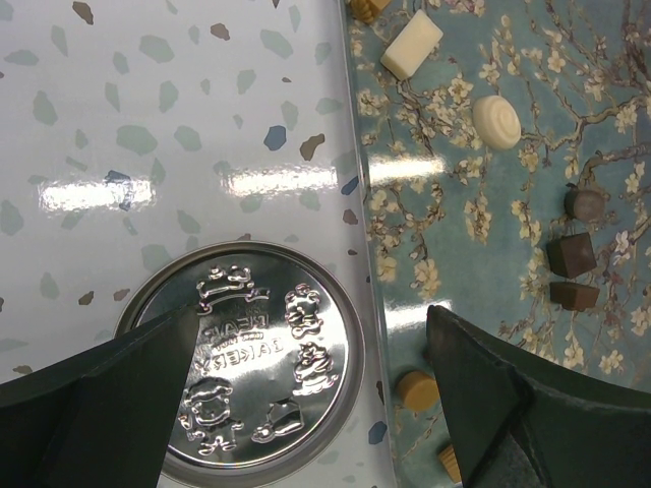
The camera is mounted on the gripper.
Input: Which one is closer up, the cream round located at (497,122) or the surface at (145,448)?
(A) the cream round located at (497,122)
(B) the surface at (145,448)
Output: B
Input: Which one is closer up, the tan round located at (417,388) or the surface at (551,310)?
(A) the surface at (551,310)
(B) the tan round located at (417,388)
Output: B
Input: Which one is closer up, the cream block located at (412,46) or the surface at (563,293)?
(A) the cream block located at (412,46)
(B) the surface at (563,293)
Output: A
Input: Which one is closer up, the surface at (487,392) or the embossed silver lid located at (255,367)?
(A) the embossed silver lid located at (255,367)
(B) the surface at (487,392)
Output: B
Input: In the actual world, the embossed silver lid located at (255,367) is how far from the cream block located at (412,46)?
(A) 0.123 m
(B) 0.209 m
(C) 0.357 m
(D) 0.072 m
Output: B
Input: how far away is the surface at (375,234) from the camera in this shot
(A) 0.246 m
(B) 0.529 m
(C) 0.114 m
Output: A
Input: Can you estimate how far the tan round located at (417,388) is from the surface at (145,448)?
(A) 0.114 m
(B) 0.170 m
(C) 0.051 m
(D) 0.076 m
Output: B
